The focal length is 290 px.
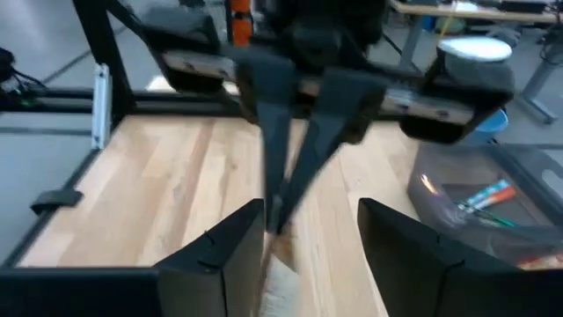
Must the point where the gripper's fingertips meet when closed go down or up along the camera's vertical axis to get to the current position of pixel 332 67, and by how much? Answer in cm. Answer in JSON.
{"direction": "up", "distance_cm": 6.7}

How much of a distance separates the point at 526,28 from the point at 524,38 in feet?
1.190

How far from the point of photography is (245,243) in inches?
2.99

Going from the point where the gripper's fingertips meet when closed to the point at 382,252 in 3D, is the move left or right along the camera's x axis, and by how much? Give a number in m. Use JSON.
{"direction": "right", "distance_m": 0.019}

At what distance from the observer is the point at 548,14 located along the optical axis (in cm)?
183.1

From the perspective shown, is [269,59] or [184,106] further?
[184,106]

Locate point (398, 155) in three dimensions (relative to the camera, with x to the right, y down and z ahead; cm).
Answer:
(21.7, -0.8, 53.2)

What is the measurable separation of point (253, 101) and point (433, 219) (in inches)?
13.43

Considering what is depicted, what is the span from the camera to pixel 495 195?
1.448 feet

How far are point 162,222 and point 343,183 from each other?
0.920ft

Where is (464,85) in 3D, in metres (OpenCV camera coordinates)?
(0.083, -0.034, 0.129)

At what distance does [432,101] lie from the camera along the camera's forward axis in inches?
5.76

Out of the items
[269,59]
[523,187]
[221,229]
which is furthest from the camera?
[523,187]

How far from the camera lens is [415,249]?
0.068 metres

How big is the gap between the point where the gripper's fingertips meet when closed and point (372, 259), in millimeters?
29

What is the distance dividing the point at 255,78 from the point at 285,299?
0.270 meters

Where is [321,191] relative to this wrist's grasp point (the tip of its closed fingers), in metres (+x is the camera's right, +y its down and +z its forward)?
(0.050, 0.032, 0.342)

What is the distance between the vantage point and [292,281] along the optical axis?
337 mm

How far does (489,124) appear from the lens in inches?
20.22

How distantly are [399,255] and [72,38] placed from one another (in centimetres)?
368.3

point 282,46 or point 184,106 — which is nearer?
point 282,46

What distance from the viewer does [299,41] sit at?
14.5 centimetres

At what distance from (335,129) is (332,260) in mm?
273

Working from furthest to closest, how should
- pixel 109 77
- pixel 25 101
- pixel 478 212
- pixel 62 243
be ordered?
pixel 25 101
pixel 109 77
pixel 478 212
pixel 62 243

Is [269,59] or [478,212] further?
[478,212]

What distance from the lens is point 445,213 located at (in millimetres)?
361

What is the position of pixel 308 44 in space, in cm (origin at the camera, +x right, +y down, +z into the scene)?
(1.3, -5.9, 14.6)
